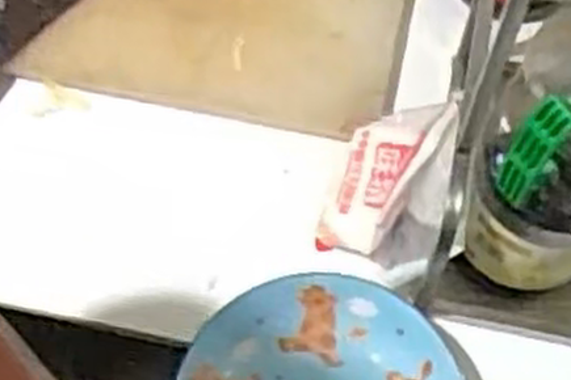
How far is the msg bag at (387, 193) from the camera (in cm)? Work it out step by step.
Endpoints: (452, 99), (389, 286)
Real span ≈ 13.6 cm
Span in pixels = √((452 − 389)² + (286 − 99)²) = 197 px
Focal length ≈ 1060 px
Depth = focal length × real span ÷ span in pixels = 1060 × 13.6 ÷ 197 = 73.2 cm
